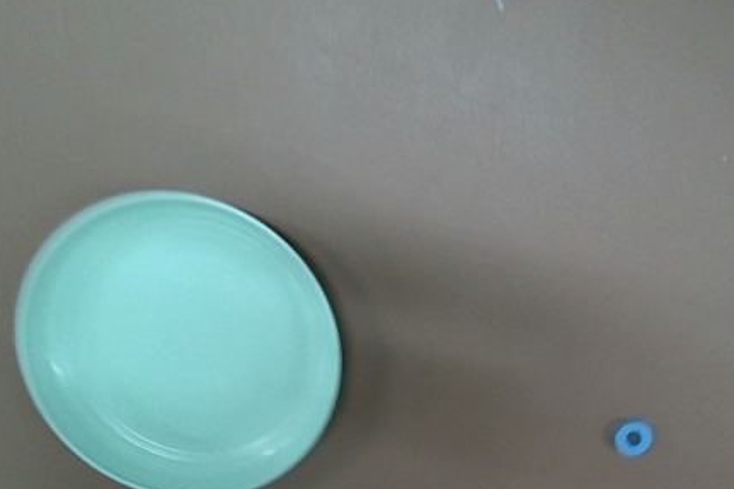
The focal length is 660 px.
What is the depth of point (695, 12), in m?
0.378
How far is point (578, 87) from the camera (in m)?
0.389
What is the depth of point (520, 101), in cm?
39.1
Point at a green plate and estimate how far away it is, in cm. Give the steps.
Location: (179, 345)
Edge pixels: (60, 227), (295, 462)
Size in the image = √((295 − 60)² + (462 − 227)²) = 332 px
Actual size ≈ 20.0 cm
Depth = focal length × actual size ÷ size in the image = 660 × 20.0 ÷ 332 = 39.8 cm
